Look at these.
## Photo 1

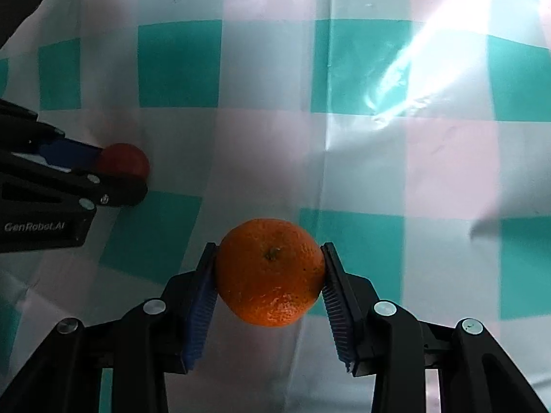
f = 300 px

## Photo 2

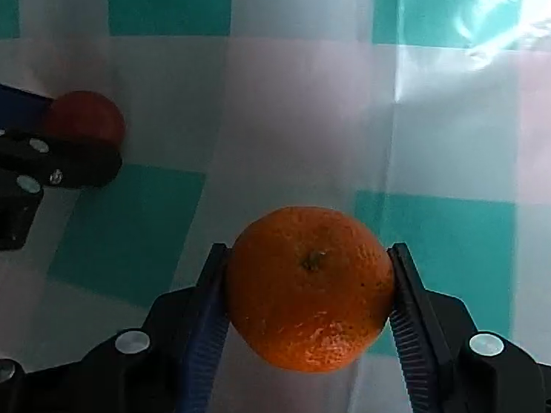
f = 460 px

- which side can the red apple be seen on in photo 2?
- Left.
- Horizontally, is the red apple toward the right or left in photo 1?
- Left.
